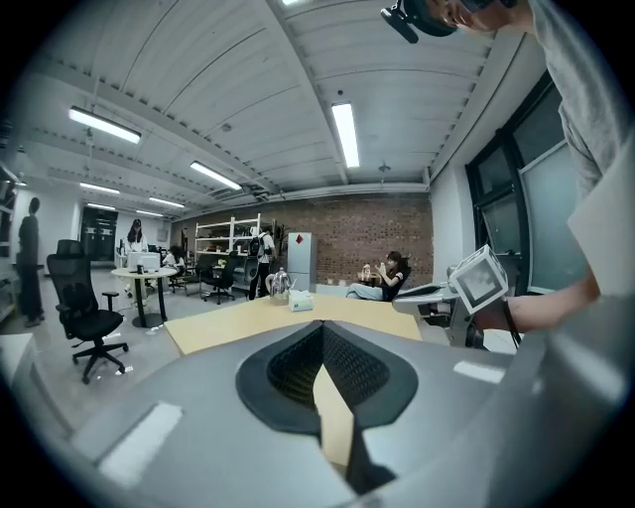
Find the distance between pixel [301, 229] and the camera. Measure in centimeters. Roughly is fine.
The camera is 369 cm from pixel [301, 229].

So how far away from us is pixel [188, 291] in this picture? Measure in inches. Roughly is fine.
That's 116 in.

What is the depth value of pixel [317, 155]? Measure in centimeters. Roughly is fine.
About 246 cm.

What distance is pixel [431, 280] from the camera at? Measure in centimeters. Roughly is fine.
Maybe 275 cm.

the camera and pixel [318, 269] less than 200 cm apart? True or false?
False

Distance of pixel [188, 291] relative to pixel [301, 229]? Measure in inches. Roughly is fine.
Just about 129 in.

